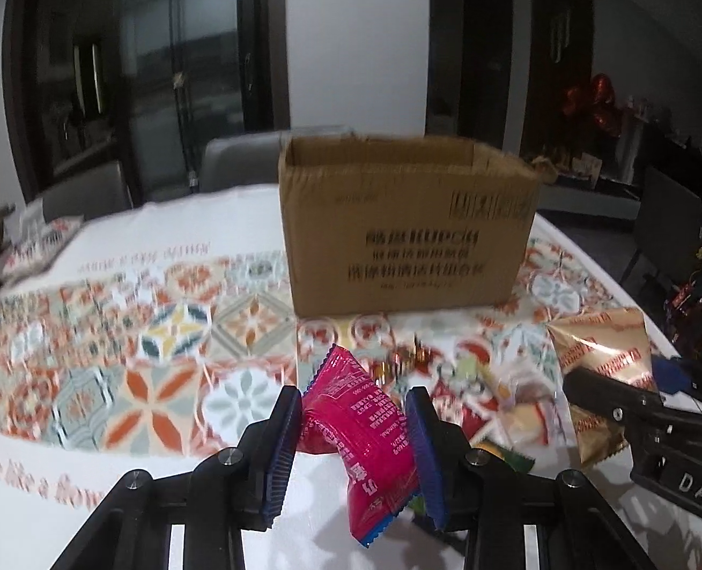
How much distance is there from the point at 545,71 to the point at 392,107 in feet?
5.296

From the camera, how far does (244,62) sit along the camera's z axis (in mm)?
1147

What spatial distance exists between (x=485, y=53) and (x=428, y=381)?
332.7 cm

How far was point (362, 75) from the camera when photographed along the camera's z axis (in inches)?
46.94

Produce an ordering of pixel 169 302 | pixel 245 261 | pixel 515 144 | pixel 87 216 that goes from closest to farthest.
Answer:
pixel 169 302
pixel 245 261
pixel 87 216
pixel 515 144

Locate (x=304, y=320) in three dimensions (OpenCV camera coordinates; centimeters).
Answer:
(-4.6, 3.5, 32.8)

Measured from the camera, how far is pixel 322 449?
11.3 cm

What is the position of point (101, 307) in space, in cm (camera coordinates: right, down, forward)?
(-33.6, 2.2, 35.2)

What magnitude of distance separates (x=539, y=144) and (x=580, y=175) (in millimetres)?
409

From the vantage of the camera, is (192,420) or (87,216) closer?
(192,420)

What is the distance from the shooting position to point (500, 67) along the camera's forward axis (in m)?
2.198

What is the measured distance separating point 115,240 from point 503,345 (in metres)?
0.665

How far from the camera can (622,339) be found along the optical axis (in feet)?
0.411

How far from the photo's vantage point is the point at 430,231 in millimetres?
276

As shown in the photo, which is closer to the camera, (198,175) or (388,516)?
(388,516)

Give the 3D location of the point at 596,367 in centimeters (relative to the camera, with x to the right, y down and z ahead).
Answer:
(11.9, 3.7, 12.3)

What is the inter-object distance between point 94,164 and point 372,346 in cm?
259.4

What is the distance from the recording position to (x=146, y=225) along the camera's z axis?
560 millimetres

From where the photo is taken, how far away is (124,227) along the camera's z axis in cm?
56.6

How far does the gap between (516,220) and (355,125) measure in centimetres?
123.4

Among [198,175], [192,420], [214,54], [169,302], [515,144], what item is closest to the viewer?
[192,420]

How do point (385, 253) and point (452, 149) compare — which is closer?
point (385, 253)

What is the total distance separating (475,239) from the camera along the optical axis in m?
0.284
